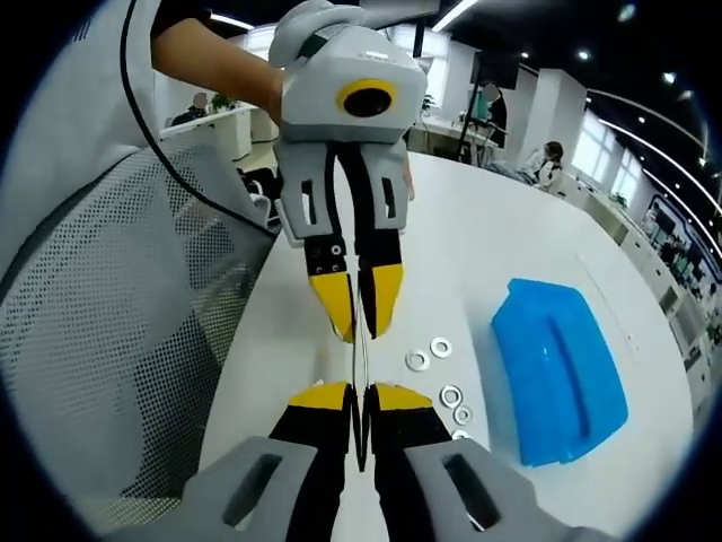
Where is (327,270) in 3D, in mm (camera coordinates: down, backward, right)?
(-3, -134, -20)

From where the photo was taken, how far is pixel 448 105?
10.344ft

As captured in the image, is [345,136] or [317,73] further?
[345,136]

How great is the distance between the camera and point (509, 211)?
45.5 centimetres

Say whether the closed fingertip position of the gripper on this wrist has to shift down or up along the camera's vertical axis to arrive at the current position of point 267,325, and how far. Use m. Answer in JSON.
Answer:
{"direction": "up", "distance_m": 0.020}

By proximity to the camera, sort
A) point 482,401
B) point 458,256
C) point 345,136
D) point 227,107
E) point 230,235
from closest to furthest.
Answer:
point 345,136, point 482,401, point 230,235, point 458,256, point 227,107

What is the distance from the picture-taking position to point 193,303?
18.4 centimetres

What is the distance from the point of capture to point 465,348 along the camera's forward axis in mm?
194

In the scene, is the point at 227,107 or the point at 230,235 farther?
the point at 227,107

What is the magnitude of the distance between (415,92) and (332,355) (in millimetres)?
184

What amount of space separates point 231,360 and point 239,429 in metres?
0.06

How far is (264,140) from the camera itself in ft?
10.88

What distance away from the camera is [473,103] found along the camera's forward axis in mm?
1339

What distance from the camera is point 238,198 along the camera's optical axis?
226mm

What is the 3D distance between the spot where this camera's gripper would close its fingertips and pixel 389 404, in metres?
0.04

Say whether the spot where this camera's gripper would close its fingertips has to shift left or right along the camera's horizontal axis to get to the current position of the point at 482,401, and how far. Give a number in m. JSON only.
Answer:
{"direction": "right", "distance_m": 0.093}

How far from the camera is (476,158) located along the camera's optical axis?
1.93 m

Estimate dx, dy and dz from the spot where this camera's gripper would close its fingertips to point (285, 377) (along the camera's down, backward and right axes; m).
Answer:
(0.012, -0.032, -0.060)

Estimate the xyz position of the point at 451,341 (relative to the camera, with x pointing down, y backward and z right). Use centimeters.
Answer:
(5.8, -19.8, 8.0)

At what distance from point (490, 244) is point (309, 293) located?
0.915 ft

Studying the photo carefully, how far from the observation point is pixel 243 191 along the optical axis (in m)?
0.23

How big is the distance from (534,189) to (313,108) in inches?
37.29

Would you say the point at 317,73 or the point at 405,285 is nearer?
the point at 317,73

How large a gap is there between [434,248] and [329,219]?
0.20 meters

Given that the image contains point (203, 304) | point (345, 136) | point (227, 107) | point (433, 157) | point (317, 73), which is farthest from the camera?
point (227, 107)

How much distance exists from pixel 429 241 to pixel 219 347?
28.4 centimetres

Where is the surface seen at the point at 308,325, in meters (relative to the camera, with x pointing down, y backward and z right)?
(0.041, -0.194, -0.045)
